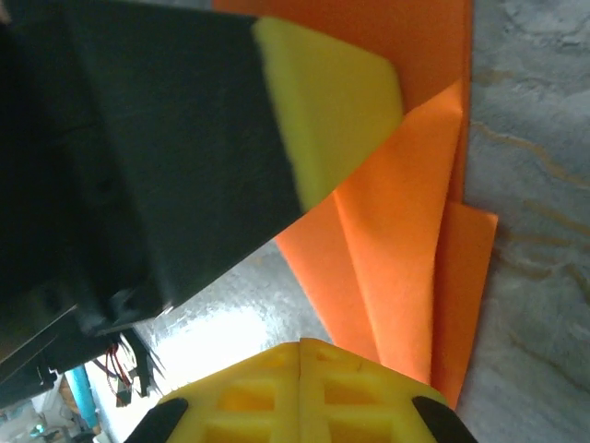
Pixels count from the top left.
the surface at <558, 125> camera depth - 7cm.
distance between the surface at <157, 115> and the paper at <396, 240> - 7cm.
estimated depth of the surface at <460, 328> - 9cm.
proximity winner the paper at <396, 240> vs the surface at <64, 220> - The surface at <64, 220>.
depth order the surface at <73, 327> vs the surface at <157, 115> - farther - The surface at <73, 327>.
estimated depth of the surface at <565, 401> - 8cm.
